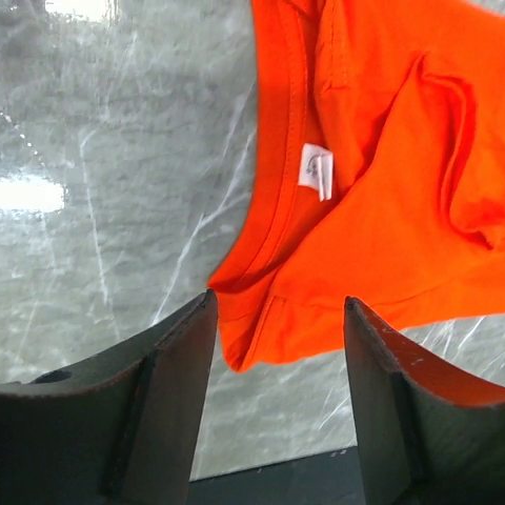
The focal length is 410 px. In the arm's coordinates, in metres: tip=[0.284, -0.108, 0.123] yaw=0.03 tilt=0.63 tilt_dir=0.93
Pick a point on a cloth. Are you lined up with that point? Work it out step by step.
Cloth: pixel (477, 126)
Spot straight below the gripper: (209, 215)
Offset right in the image ≈ 0.163 m
Offset up in the image ≈ 0.049 m
Image right, in the arm's axes = (cos(yaw), sin(yaw)) = (cos(0.03), sin(0.03)) = (1.000, 0.030)
Image up, in the arm's axes = (-sin(yaw), cos(yaw)) = (-0.030, 1.000)
Move = offset right × image right + offset up × image up = 0.163 × (1.000, 0.030) + 0.049 × (-0.030, 1.000) = (0.162, 0.054) m
Target = tip + move = (0.284, -0.108) + (0.162, 0.054) = (0.446, -0.054) m
Length of the move = √(0.162² + 0.054²) = 0.171 m
Lined up (within 0.02 m)? 0.171 ≥ 0.02, so no
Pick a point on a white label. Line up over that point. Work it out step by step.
White label: pixel (317, 158)
Spot straight below the gripper: (209, 215)
Offset right in the image ≈ 0.061 m
Offset up in the image ≈ 0.033 m
Image right, in the arm's axes = (cos(yaw), sin(yaw)) = (cos(0.03), sin(0.03)) = (1.000, 0.030)
Image up, in the arm's axes = (-sin(yaw), cos(yaw)) = (-0.030, 1.000)
Move = offset right × image right + offset up × image up = 0.061 × (1.000, 0.030) + 0.033 × (-0.030, 1.000) = (0.060, 0.035) m
Target = tip + move = (0.284, -0.108) + (0.060, 0.035) = (0.344, -0.073) m
Length of the move = √(0.060² + 0.035²) = 0.069 m
Already lined up (within 0.02 m)? 0.069 ≥ 0.02, so no
